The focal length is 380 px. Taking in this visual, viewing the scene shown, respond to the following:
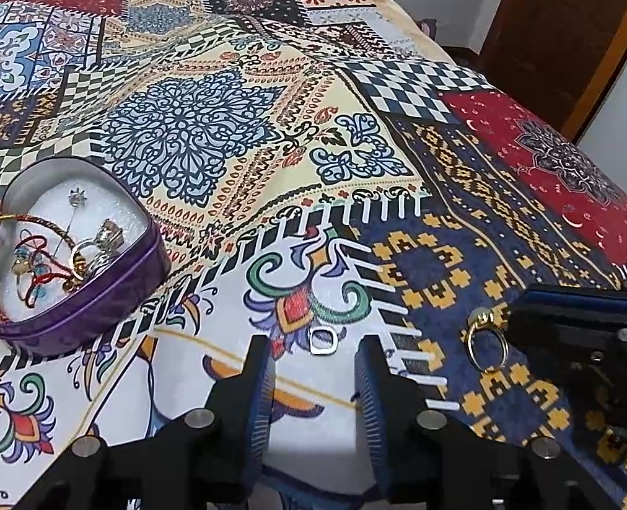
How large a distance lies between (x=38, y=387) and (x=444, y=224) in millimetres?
210

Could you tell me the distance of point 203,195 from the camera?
0.661 ft

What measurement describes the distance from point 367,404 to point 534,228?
15.7 cm

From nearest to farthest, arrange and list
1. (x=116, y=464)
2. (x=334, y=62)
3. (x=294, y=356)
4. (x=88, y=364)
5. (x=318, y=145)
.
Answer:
(x=116, y=464) < (x=294, y=356) < (x=88, y=364) < (x=318, y=145) < (x=334, y=62)

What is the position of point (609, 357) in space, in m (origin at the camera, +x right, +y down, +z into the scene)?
(0.097, 0.034, 0.093)

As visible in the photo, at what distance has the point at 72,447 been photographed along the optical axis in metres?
0.062

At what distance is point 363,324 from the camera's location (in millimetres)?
133

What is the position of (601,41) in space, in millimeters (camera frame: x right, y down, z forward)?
(1264, -937, 1115)

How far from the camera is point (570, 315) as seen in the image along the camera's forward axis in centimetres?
11.0

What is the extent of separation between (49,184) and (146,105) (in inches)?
3.65

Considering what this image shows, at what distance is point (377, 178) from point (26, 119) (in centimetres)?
32.6

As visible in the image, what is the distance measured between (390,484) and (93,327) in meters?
0.141

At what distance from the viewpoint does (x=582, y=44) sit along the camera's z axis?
1216 mm

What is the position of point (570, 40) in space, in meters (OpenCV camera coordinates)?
(1.199, -0.999, 1.264)

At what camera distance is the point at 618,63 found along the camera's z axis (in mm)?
745

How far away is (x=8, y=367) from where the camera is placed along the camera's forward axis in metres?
0.134

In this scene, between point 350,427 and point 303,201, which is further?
point 303,201

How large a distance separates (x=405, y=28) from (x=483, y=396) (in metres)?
0.596

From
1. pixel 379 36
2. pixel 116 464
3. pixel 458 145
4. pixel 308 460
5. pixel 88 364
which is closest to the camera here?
pixel 116 464

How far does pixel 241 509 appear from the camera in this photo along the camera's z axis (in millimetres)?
90

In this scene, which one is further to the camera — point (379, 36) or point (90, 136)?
point (379, 36)

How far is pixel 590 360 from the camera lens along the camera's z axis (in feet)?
0.335

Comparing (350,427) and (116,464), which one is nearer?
(116,464)
